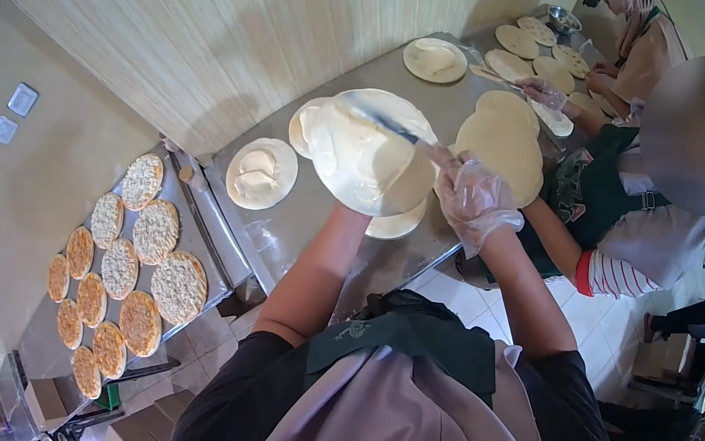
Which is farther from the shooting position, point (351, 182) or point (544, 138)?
point (544, 138)

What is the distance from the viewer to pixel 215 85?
1.920 feet

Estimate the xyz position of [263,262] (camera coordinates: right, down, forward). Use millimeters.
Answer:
(-220, 103, 689)

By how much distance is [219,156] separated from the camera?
0.767 m

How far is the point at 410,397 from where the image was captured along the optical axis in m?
0.194

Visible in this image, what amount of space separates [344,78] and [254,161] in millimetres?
382

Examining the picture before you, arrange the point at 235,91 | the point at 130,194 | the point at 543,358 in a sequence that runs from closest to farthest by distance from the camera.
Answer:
the point at 543,358
the point at 235,91
the point at 130,194

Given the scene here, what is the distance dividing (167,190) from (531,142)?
0.961 m

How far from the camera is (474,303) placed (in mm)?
1284

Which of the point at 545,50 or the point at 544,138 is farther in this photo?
the point at 545,50

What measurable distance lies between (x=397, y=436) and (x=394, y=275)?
2.591 feet

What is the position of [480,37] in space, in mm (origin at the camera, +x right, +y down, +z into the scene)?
(560, -803, 998)

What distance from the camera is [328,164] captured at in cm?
36.3

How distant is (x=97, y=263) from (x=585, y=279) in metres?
1.357

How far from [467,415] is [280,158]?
69.7cm

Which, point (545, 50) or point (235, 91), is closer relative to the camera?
point (235, 91)

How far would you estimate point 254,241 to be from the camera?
70.2 centimetres

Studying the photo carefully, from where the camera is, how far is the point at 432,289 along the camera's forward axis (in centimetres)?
135.3

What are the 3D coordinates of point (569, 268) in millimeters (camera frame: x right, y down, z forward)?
(436, 87, 460)

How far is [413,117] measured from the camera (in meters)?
0.422

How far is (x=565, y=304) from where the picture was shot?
1175 millimetres

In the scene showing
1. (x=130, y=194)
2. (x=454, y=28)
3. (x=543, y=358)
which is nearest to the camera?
(x=543, y=358)

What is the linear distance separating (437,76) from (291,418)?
34.57 inches
